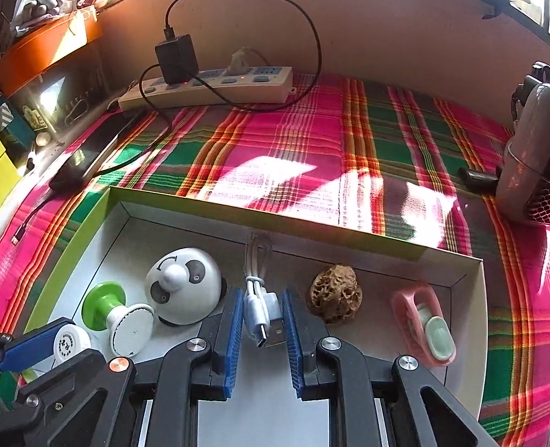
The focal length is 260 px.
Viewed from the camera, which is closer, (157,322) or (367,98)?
(157,322)

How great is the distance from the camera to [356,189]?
0.602 ft

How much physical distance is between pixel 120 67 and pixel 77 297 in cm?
47.9

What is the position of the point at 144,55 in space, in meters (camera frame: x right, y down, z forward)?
(-0.239, -0.321, 0.354)

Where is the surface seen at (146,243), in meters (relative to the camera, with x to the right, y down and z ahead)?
(-0.089, 0.014, 0.161)

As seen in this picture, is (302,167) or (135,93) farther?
(135,93)

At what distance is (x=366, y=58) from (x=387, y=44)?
4.2 centimetres

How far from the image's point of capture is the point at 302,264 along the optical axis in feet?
0.473

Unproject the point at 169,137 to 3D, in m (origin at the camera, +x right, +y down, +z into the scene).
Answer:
(-0.113, -0.095, 0.250)

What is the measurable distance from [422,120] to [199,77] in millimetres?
297

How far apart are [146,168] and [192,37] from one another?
281 millimetres

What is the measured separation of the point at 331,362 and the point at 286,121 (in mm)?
232

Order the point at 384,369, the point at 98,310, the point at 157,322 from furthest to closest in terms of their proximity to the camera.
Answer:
the point at 157,322 > the point at 98,310 > the point at 384,369

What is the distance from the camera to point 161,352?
11.8cm

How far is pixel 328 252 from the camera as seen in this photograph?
0.134 m

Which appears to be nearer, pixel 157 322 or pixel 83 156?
pixel 157 322

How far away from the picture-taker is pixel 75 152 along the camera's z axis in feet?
0.799

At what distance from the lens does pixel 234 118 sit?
0.257 meters

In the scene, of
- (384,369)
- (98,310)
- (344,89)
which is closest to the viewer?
(384,369)

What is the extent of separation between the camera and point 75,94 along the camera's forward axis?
0.318 m

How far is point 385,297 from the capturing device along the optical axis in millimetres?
129

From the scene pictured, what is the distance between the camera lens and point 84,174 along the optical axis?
204mm

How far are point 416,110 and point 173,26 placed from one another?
401 millimetres
